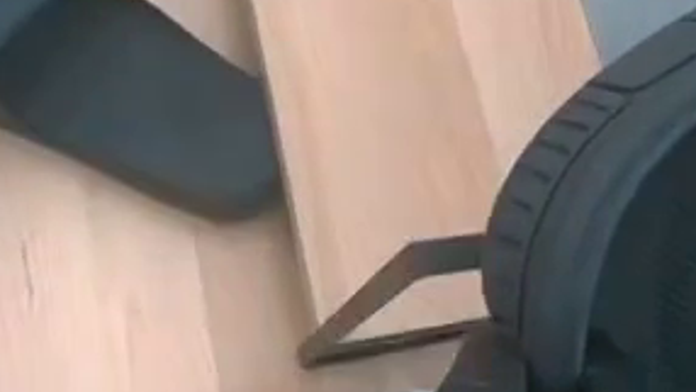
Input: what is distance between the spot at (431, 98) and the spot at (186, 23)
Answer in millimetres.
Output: ~138 mm.
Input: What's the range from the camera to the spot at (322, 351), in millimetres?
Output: ~376 mm.
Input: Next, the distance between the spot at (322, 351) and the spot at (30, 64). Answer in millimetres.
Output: ~183 mm.
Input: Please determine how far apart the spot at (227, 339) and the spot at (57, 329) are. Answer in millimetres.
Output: ~75 mm.
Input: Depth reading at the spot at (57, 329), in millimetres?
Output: ~371 mm.
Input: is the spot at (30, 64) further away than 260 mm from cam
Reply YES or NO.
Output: YES.
